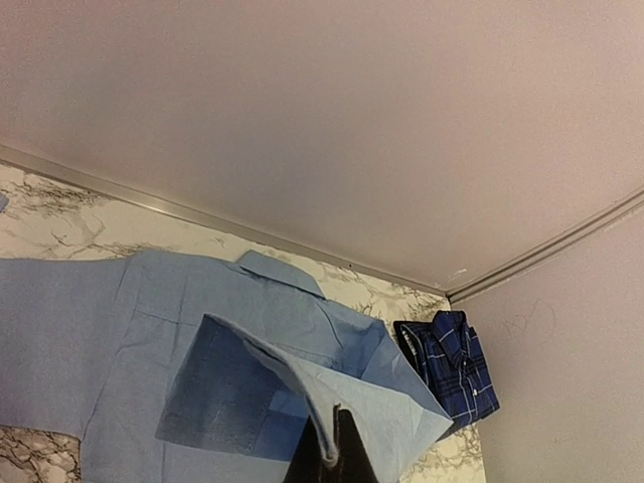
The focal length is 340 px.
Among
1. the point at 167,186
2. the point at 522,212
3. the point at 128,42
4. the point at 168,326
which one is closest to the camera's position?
the point at 128,42

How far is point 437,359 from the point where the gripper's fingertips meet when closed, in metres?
0.557

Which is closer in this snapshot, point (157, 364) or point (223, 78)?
point (223, 78)

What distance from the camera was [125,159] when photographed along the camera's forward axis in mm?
374

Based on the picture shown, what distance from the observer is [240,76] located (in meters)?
0.310

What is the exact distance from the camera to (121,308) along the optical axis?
0.335m

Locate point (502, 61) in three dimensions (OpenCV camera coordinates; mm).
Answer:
(198, -211, 310)

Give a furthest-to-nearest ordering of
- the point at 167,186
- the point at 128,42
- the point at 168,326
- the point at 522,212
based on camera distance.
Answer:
the point at 522,212 > the point at 167,186 > the point at 168,326 > the point at 128,42

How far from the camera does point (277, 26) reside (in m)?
0.268

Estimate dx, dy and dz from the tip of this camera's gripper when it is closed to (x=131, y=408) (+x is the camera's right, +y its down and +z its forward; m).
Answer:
(-0.210, 0.116, 0.198)

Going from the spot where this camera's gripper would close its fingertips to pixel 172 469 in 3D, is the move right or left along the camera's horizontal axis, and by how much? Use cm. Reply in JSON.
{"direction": "left", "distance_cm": 16.8}

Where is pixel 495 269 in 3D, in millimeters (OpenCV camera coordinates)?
(430, 54, 801)

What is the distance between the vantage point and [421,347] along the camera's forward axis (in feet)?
1.906

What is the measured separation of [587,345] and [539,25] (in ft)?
2.176

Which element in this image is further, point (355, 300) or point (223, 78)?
point (355, 300)

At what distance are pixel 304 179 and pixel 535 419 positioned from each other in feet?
2.415

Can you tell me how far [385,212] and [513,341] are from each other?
511mm

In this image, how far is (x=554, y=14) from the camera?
0.250m

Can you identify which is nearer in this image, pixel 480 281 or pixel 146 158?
pixel 146 158

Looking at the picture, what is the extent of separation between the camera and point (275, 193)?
0.474 m

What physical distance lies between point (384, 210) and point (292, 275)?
0.586 ft

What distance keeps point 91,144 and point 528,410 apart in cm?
97.9

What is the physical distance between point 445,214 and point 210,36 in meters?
0.457

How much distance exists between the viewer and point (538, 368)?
665mm

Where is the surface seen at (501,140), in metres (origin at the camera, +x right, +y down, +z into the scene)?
(0.244, -0.152, 0.420)

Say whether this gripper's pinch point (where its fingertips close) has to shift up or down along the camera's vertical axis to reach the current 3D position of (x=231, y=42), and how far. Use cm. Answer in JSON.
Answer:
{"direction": "up", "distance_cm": 24.9}

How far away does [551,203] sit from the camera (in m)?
0.568
